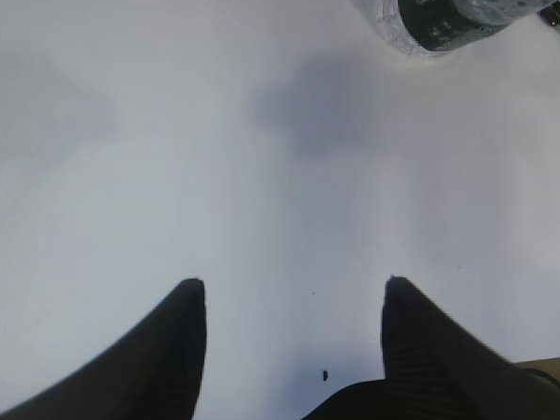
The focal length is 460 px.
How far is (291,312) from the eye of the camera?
11.27 inches

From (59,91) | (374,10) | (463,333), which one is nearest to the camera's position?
(463,333)

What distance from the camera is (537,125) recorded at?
1.026ft

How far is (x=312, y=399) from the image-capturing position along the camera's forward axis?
0.956ft

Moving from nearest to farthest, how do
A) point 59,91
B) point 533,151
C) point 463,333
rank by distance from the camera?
1. point 463,333
2. point 59,91
3. point 533,151

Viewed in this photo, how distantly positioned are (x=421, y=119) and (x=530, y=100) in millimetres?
81

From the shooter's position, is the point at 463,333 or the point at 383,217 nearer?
the point at 463,333

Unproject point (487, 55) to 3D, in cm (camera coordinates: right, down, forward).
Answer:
(13.8, -10.3, 30.4)

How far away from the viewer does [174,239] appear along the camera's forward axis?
0.273 metres

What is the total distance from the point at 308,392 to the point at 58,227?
177 mm

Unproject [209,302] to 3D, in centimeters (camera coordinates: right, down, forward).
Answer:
(-4.2, 5.5, 27.8)

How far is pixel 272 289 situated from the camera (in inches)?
11.18

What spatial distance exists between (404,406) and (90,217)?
21.4 cm

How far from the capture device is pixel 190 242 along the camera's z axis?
0.901 ft

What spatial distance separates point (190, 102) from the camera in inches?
10.69

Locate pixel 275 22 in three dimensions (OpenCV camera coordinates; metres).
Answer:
(-0.003, -0.115, 0.278)

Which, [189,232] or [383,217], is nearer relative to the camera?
[189,232]

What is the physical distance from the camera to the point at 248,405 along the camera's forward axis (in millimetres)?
283

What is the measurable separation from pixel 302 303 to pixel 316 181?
76 millimetres

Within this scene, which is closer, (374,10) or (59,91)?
(59,91)

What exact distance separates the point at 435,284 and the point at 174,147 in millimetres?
187

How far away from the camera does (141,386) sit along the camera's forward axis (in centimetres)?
7.5
